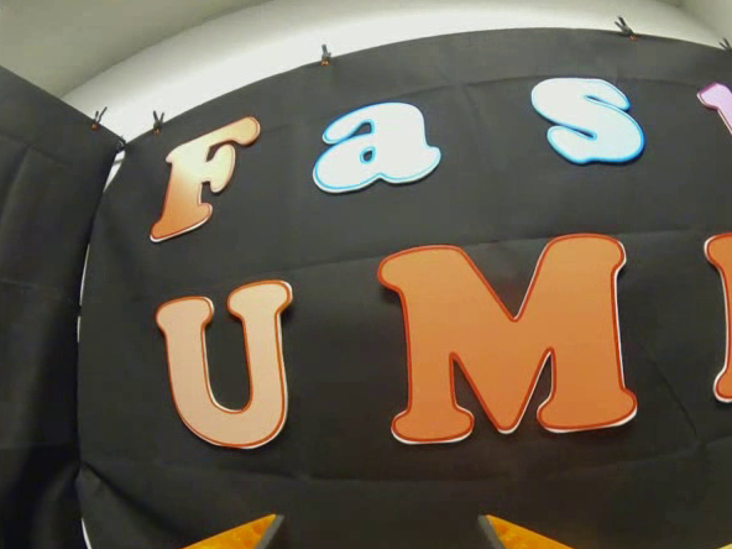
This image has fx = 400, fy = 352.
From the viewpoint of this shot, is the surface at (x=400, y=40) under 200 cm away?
Yes.
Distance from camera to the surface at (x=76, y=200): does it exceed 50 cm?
Yes.
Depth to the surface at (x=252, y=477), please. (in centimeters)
I'd say 64.0 cm.
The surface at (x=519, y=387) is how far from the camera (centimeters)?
Somewhere near 54.5 cm.
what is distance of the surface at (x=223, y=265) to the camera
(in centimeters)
Somewhere near 77.7 cm.
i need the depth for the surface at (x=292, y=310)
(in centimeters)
I'd estimate 69.2 cm.
